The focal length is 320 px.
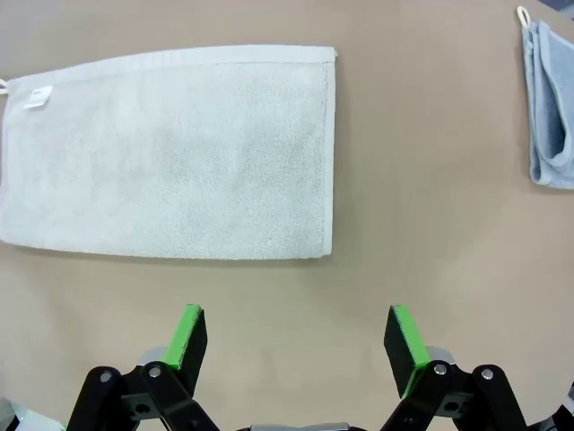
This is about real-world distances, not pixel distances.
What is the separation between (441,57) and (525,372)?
401 mm

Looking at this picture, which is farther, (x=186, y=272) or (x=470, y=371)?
(x=470, y=371)

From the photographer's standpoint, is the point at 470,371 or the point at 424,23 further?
the point at 470,371

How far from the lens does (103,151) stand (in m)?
0.265

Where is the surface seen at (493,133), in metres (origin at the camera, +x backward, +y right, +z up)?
(-0.266, 0.200, 0.087)

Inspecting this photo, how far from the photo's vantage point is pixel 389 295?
29.4 cm

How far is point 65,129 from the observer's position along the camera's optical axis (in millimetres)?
259

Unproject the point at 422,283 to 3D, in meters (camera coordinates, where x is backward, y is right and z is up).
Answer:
(-0.292, 0.129, -0.058)

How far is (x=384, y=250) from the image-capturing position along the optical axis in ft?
0.937

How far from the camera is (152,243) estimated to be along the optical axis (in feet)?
0.909

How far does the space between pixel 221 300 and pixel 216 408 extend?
139 mm

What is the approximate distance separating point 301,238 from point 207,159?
0.105 metres

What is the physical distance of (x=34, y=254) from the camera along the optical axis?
284 mm

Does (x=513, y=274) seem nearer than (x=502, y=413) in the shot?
No

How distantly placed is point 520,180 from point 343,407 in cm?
30.9

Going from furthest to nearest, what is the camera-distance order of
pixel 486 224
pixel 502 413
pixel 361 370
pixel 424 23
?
pixel 361 370
pixel 486 224
pixel 424 23
pixel 502 413

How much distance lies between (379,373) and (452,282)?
0.121m

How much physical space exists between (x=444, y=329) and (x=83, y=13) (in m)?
0.503

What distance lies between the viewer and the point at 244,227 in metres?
0.279

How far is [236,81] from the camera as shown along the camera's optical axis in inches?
10.04

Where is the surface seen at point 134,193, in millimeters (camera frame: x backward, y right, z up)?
(-273, -140, 27)

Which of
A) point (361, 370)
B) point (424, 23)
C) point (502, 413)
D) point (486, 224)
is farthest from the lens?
point (361, 370)

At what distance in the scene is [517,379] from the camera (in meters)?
0.321
